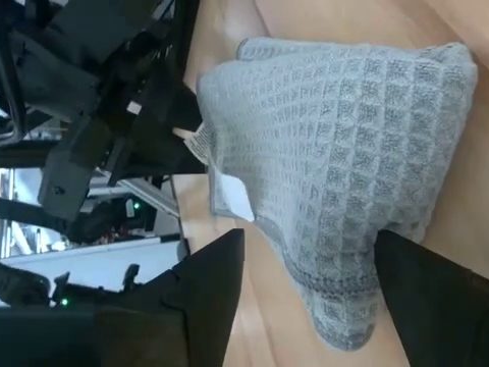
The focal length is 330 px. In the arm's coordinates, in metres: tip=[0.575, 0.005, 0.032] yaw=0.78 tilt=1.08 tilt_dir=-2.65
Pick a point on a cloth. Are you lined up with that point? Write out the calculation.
Cloth: at (368, 156)
Going straight down, the gripper lands at: (319, 240)
Gap right in the picture: about 0.015 m
Gap up in the picture: about 0.028 m
Picture right, in the arm's axes = (cos(yaw), sin(yaw)) = (cos(0.78), sin(0.78)) = (0.711, 0.703)
Picture up, in the arm's axes = (-sin(yaw), cos(yaw)) = (-0.703, 0.711)
Move = gap right * picture right + gap up * picture up = 0.015 * (0.711, 0.703) + 0.028 * (-0.703, 0.711) = (-0.009, 0.030) m
New position = tip + move = (0.575, 0.005) + (-0.009, 0.030) = (0.566, 0.035) m
Distance to move = sqrt((-0.009)^2 + 0.030^2) = 0.031 m
Lined up (within 0.02 m)? 0.031 >= 0.02, so no
